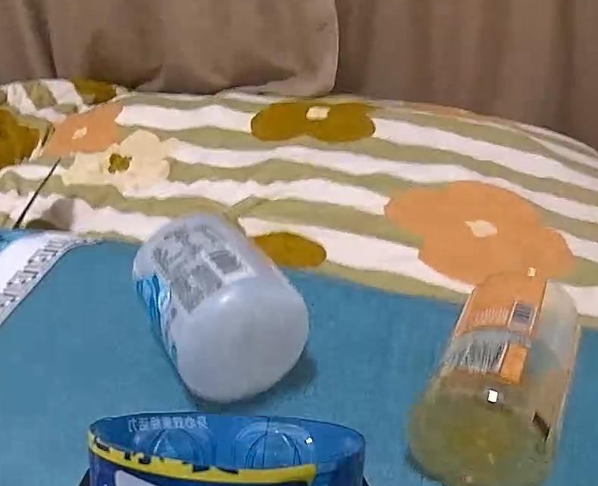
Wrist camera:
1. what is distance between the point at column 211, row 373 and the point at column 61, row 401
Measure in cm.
About 8.6cm
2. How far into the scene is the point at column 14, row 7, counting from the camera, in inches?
About 45.4in
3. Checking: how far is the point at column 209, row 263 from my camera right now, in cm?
About 18.6cm
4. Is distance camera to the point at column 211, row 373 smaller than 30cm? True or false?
True
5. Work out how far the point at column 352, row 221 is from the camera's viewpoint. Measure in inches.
About 26.4in
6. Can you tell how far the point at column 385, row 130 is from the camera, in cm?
About 90.9cm
